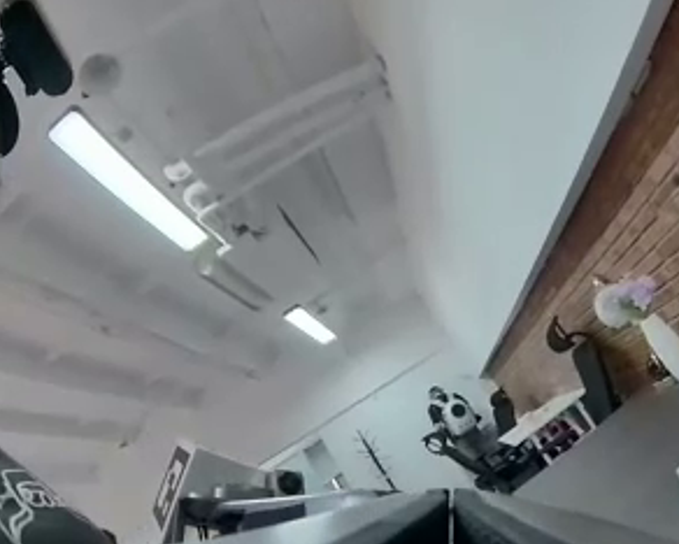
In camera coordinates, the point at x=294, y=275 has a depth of 385.2 centimetres.
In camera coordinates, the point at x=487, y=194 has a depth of 159.0 centimetres.
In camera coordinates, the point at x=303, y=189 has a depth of 301.1 centimetres.
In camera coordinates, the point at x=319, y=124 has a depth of 213.2 centimetres.
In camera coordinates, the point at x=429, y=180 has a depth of 231.2 centimetres.
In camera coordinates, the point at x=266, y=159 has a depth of 218.1 centimetres.
